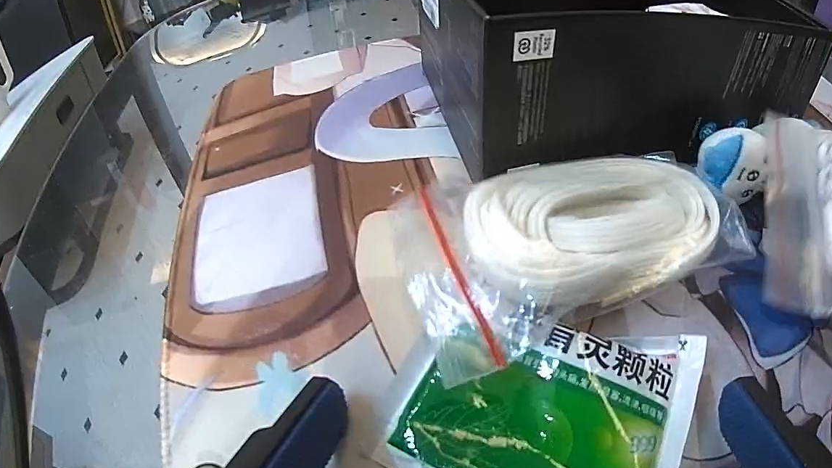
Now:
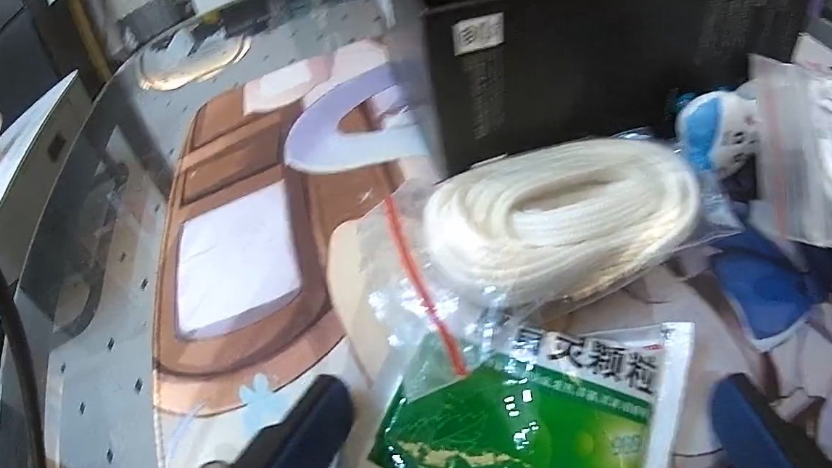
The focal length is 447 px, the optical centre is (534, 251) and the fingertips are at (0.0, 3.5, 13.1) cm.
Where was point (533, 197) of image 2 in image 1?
[568, 206]
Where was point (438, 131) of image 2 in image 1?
[479, 133]
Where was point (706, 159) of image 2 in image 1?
[720, 189]
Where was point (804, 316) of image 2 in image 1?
[806, 340]
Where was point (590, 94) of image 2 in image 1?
[624, 115]
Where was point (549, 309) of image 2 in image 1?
[581, 311]
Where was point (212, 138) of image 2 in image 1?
[239, 116]
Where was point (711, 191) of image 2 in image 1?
[730, 216]
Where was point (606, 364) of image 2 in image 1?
[630, 367]
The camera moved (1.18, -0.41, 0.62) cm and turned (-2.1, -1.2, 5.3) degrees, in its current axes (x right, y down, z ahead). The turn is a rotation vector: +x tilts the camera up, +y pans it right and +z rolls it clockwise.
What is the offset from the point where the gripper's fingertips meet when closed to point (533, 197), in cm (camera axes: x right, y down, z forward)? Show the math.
Same point in image 1: (568, 206)
Lens distortion: small
Corrected for the turn = (568, 206) rotated by (2.1, 1.2, -5.3) degrees = (573, 186)
Shift in x = 573 - 533 = 40 px
Pixels from centre = 573 - 534 = 39 px
Depth = (focal length · move right - pixels from centre · move ahead) / shift = (447 · 1.18 - 39 · 0.62) / 40 = (527.46 - 24.18) / 40 = 503.28 / 40 = 12.6 cm
Right of the camera = (x - centre x) · depth / focal length = (533 - 534) · 12.6 / 447 = 0.0 cm
Down from the camera = (y - centre y) · depth / focal length = (197 - 251) · 12.6 / 447 = -1.5 cm
From the fingertips = (right, down, depth) - fingertips = (0.0, -1.5, 12.6) - (0.0, 3.5, 13.1) = (0.0, -5.0, -0.5) cm
Between the fingers? no
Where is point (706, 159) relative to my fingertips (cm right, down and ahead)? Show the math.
Same point in image 1: (720, 189)
Lens distortion: too large to triangulate
Estimated depth ≈ 13.6 cm
Right of the camera ≈ 5.6 cm
Down from the camera ≈ -3.0 cm
From the fingertips = (right, down, depth) - fingertips = (5.6, -3.0, 13.6) - (0.0, 3.5, 13.1) = (5.6, -6.5, 0.5) cm
Between the fingers? no
